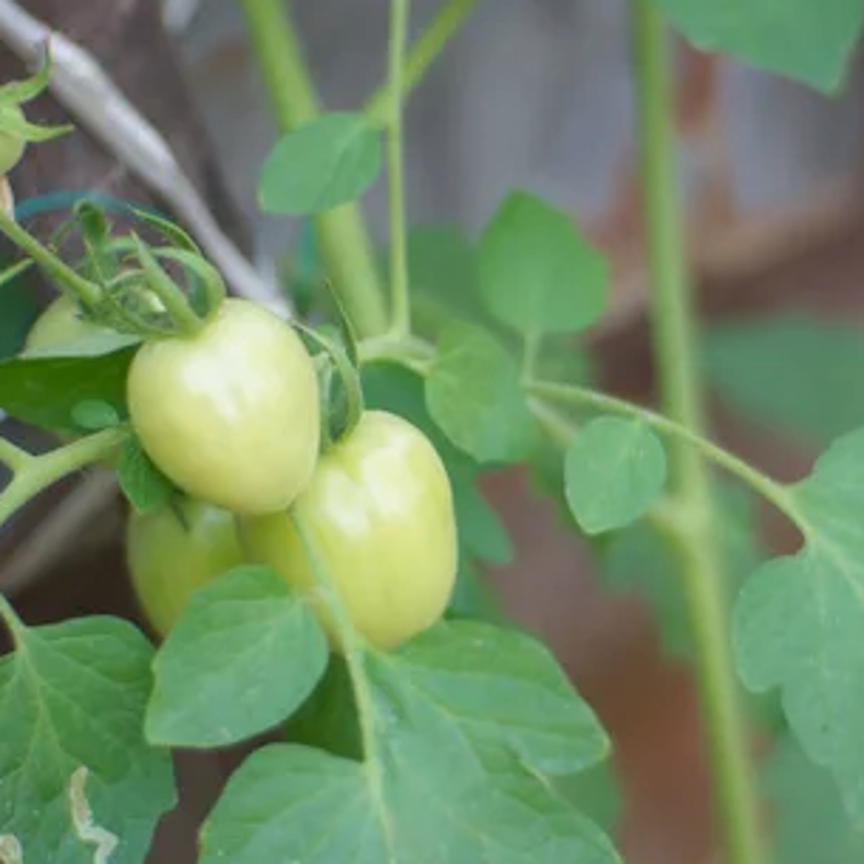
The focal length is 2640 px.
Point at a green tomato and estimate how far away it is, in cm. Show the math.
Position in the image: (369, 533)
Edges: (361, 635), (383, 412)
Size in the image = sqrt((383 - 361)^2 + (635 - 412)^2) = 224 px
True size: about 3.9 cm
Depth = focal length * true size / size in the image = 2640 * 3.9 / 224 = 46.0 cm
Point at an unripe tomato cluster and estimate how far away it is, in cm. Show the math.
Position in the image: (276, 465)
Edges: (49, 313), (446, 607)
Size in the image = sqrt((446 - 49)^2 + (607 - 313)^2) = 494 px
True size: about 8.4 cm
Depth = focal length * true size / size in the image = 2640 * 8.4 / 494 = 44.9 cm
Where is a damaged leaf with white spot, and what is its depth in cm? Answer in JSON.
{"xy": [66, 763], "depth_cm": 45.7}
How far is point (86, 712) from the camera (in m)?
0.457
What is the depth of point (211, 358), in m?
0.427
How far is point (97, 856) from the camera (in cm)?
45.5
